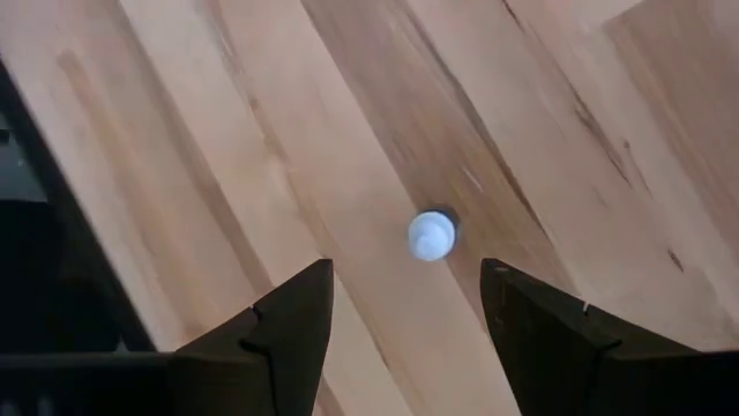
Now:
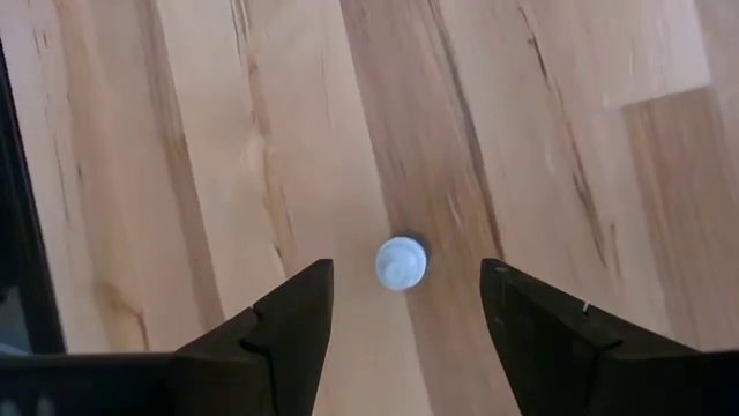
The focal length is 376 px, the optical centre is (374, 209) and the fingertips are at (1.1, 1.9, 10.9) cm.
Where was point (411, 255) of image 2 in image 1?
[438, 227]
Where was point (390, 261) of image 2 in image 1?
[419, 237]
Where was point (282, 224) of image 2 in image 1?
[320, 231]
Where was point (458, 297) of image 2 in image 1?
[496, 250]
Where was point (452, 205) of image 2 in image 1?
[465, 170]
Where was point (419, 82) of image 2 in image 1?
[403, 68]
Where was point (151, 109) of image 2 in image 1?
[183, 168]
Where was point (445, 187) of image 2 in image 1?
[454, 156]
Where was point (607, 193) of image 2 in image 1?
[611, 112]
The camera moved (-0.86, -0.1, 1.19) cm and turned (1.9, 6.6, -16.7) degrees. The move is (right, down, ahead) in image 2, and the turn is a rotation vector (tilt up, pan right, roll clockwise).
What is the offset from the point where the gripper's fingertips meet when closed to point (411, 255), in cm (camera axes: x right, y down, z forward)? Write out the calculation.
Match in image 1: (438, 227)
Lens distortion: small
Without the rotation = (438, 227) rotated by (-1.9, -6.6, 16.7) degrees = (385, 250)
Parallax in x = 385 − 411 = -26 px
Pixels from centre = 385 − 374 = 11 px
Depth = (focal length × move right − pixels from centre × move ahead) ÷ parallax = (376 × (-0.86) − 11 × 1.19) ÷ (-26) = (-323.36 − 13.09) ÷ (-26) = -336.45 ÷ (-26) = 12.9 cm
Right of the camera = (x − centre x) × depth ÷ focal length = (411 − 374) × 12.9 ÷ 376 = 1.3 cm
Down from the camera = (y − centre y) × depth ÷ focal length = (255 − 209) × 12.9 ÷ 376 = 1.6 cm
From the fingertips = (right, down, depth) − fingertips = (1.3, 1.6, 12.9) − (1.1, 1.9, 10.9) = (0.2, -0.3, 2.0) cm
Is that point where the fingertips would close? no
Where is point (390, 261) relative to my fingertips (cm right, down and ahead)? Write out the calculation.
Match in image 1: (419, 237)
Lens distortion: small
Without the rotation = (419, 237) rotated by (-1.9, -6.6, 16.7) degrees = (364, 255)
Parallax in x = 364 − 390 = -26 px
Pixels from centre = 364 − 374 = -10 px
Depth = (focal length × move right − pixels from centre × move ahead) ÷ parallax = (376 × (-0.86) − (-10) × 1.19) ÷ (-26) = (-323.36 − (-11.9)) ÷ (-26) = -311.46 ÷ (-26) = 12.0 cm
Right of the camera = (x − centre x) × depth ÷ focal length = (390 − 374) × 12.0 ÷ 376 = 0.5 cm
Down from the camera = (y − centre y) × depth ÷ focal length = (261 − 209) × 12.0 ÷ 376 = 1.7 cm
From the fingertips = (right, down, depth) − fingertips = (0.5, 1.7, 12.0) − (1.1, 1.9, 10.9) = (-0.6, -0.2, 1.1) cm
Is that point where the fingertips would close? maybe
